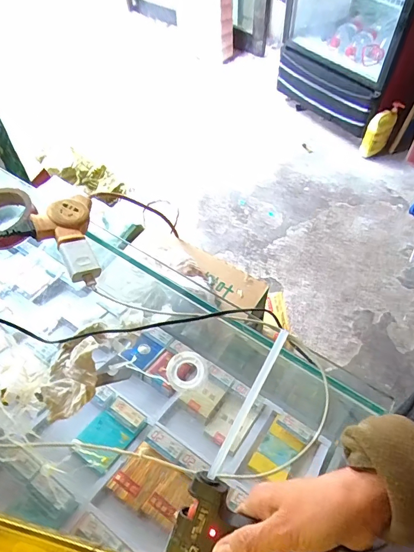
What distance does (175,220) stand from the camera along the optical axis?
1.649 meters

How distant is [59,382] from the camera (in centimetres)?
45.1

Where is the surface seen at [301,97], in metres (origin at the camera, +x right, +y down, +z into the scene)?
(0.475, -0.893, 1.936)

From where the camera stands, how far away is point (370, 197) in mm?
1698

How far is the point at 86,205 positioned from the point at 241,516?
449 mm

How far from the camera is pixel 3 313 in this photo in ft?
2.303

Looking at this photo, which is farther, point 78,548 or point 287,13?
point 287,13

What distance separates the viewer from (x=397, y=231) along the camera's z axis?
1.600 meters

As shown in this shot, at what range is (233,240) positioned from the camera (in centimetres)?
154.5

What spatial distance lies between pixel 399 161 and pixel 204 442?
1739mm

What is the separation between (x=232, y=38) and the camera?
2110mm

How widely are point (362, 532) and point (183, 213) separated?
4.771 ft

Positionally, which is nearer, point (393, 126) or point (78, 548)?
point (78, 548)

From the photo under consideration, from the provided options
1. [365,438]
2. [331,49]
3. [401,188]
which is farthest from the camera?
[331,49]

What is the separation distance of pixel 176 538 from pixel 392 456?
0.183m

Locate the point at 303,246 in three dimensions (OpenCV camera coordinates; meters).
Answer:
(0.381, -0.118, 1.522)

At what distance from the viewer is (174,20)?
7.603ft

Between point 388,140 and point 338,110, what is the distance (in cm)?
27.7

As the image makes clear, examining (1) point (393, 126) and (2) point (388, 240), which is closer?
(2) point (388, 240)

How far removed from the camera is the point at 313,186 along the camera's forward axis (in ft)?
5.527

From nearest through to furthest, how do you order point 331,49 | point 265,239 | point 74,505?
point 74,505 < point 265,239 < point 331,49

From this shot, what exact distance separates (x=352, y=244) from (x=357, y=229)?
0.082 m

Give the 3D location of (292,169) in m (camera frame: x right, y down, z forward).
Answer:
(0.381, -0.476, 1.724)
